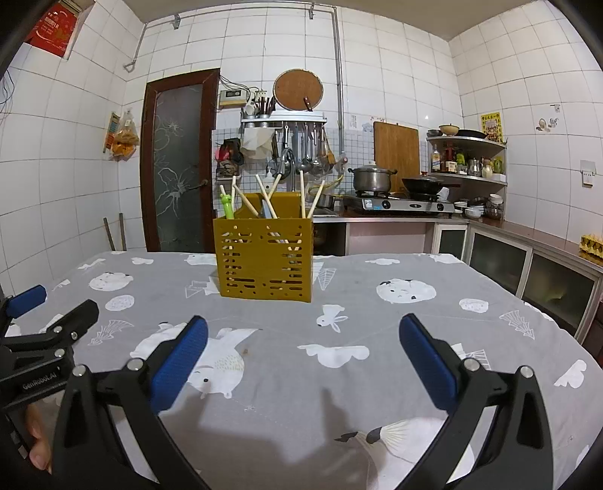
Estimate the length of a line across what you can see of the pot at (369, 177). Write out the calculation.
Actual span ≈ 16.5 cm
Opposite edges: (371, 192), (372, 164)
Apparent span = √((372 - 371)² + (192 - 164)²) = 28 px
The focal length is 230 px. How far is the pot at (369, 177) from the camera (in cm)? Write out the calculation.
Distance from the camera = focal length × actual span / apparent span = 230 × 16.5 / 28 = 135.5 cm
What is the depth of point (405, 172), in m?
1.68
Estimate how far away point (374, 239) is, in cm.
124.9
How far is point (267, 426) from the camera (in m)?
0.14
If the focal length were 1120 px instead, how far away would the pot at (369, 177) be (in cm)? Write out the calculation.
Distance from the camera = focal length × actual span / apparent span = 1120 × 16.5 / 28 = 660.0 cm
